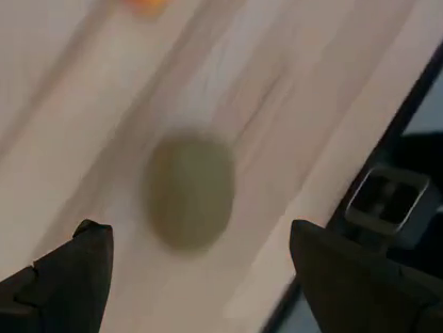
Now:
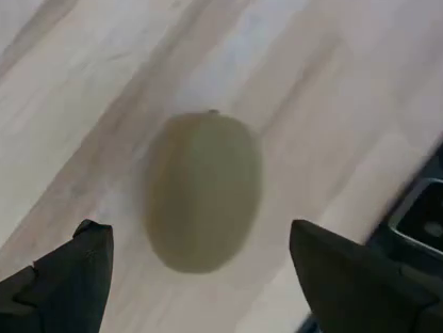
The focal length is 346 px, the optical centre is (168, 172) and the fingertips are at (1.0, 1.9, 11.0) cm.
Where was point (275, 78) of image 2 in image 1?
[242, 99]
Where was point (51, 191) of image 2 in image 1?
[75, 195]
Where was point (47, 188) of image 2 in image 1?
[73, 192]
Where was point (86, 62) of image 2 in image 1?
[94, 98]
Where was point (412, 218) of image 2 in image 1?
[361, 201]
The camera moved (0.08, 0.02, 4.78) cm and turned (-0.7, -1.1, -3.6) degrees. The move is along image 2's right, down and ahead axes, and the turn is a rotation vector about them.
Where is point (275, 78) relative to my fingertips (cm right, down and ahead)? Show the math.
Same point in image 1: (242, 99)
Lens distortion: small
Without the rotation = (242, 99) rotated by (0.7, 1.1, 3.6) degrees = (254, 99)
Disparity in x = 254 - 275 = -21 px
Pixels from centre = 254 - 168 = 86 px
Depth = (focal length × move right - pixels from centre × move ahead) / disparity = (346 × 0.08 - 86 × 4.78) / (-21) = (27.68 - 411.08) / (-21) = -383.4 / (-21) = 18.3 cm
Right of the camera = (x - centre x) × depth / focal length = (275 - 168) × 18.3 / 346 = 5.7 cm
Down from the camera = (y - centre y) × depth / focal length = (78 - 172) × 18.3 / 346 = -5.0 cm
Offset = (right, down, depth) - fingertips = (5.7, -5.0, 18.3) - (1.0, 1.9, 11.0) = (4.7, -6.9, 7.3) cm
Between the fingers? no
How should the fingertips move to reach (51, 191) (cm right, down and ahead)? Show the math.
Same point in image 1: (75, 195)
Lens distortion: small
Without the rotation = (75, 195) rotated by (0.7, 1.1, 3.6) degrees = (81, 185)
Disparity in x = 81 - 51 = 30 px
Pixels from centre = 81 - 168 = -87 px
Depth = (focal length × move right - pixels from centre × move ahead) / disparity = (346 × 0.08 - (-87) × 4.78) / 30 = (27.68 - (-415.86)) / 30 = 443.54 / 30 = 14.8 cm
Right of the camera = (x - centre x) × depth / focal length = (51 - 168) × 14.8 / 346 = -5.0 cm
Down from the camera = (y - centre y) × depth / focal length = (191 - 172) × 14.8 / 346 = 0.8 cm
Offset = (right, down, depth) - fingertips = (-5.0, 0.8, 14.8) - (1.0, 1.9, 11.0) = (-6.0, -1.1, 3.8) cm
Between the fingers? no
